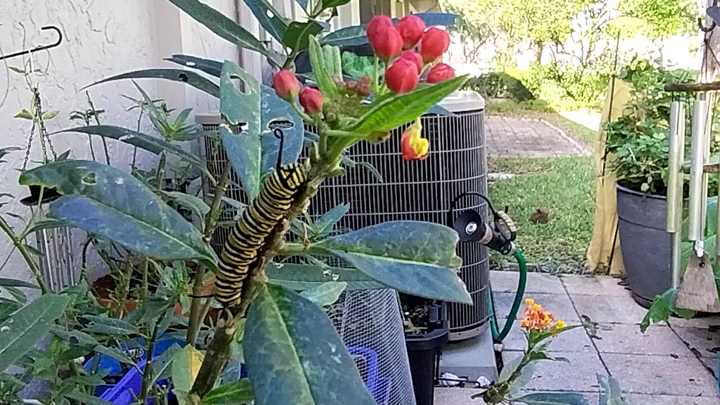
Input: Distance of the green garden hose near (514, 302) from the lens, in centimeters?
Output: Roughly 284.4 cm from the viewpoint.
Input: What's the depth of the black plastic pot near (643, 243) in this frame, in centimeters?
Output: Roughly 311.6 cm.
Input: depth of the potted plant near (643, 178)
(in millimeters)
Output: Roughly 3137 mm from the viewpoint.
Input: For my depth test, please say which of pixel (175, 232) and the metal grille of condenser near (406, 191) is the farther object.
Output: The metal grille of condenser near (406, 191) is more distant.
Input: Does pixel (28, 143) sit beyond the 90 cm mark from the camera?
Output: yes
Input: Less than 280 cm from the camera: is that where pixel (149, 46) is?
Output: yes
